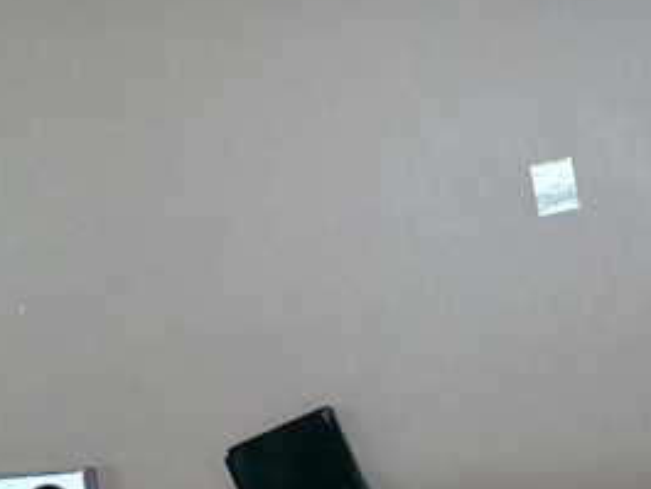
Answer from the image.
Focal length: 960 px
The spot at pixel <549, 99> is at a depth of 21.6 in.
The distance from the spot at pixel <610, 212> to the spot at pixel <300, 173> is 7.2 in.
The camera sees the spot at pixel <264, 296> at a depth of 22.8 in.
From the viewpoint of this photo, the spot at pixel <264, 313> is 22.7 in away.
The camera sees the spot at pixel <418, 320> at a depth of 22.0 in.
